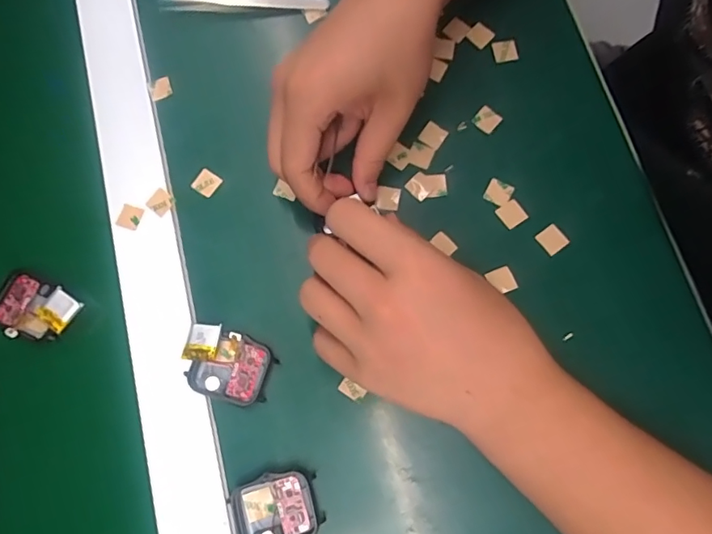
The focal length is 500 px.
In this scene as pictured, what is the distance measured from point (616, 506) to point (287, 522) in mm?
163

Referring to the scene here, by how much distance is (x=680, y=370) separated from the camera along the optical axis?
0.281 meters

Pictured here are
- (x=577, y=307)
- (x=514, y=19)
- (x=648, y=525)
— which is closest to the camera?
(x=648, y=525)

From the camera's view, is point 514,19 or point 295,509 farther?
point 514,19

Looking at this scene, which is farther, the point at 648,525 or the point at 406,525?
the point at 406,525

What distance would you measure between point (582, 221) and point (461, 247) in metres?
0.079

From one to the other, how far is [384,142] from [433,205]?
0.056 m

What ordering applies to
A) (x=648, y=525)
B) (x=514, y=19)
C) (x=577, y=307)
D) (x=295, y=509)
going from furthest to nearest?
(x=514, y=19) → (x=577, y=307) → (x=295, y=509) → (x=648, y=525)

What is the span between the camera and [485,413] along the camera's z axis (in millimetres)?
239

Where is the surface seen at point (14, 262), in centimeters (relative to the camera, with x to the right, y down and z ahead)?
(-69.5, -0.9, 101.4)

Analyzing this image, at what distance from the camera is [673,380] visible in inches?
10.97

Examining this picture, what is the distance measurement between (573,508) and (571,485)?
1.2cm

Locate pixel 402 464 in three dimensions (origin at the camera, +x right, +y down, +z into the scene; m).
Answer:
(0.026, 0.112, 0.283)

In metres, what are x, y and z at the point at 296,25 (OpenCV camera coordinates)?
(-0.043, -0.174, 0.359)

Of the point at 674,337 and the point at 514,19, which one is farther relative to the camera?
the point at 514,19

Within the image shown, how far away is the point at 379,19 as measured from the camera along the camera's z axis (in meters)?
0.256

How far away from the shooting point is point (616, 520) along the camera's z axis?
22.5cm

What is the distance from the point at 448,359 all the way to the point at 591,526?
0.334ft

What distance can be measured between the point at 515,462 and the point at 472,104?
22.5 cm

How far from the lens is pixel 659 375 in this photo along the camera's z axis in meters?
0.281

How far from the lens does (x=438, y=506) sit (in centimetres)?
27.6

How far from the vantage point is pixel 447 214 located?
0.317 metres

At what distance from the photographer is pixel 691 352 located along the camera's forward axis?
285 millimetres
